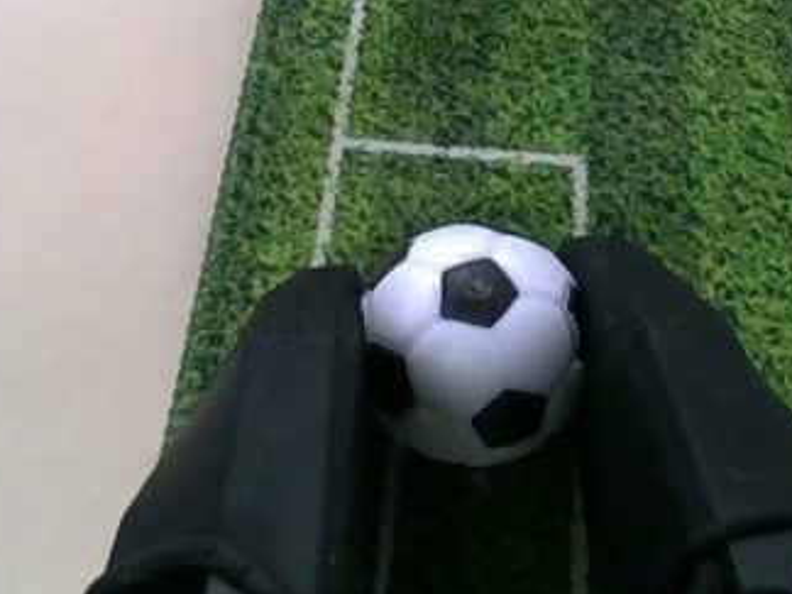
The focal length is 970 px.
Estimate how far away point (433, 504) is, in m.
0.092
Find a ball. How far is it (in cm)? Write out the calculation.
Position in the image: (477, 343)
Endpoints: (464, 224), (479, 466)
Size in pixels = √((479 - 464)² + (466 - 224)²) = 242 px
True size ≈ 2.1 cm
Distance from the camera = focal length × true size / size in pixels = 970 × 2.1 / 242 = 8.4 cm
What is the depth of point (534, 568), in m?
0.089
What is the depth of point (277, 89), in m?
0.119
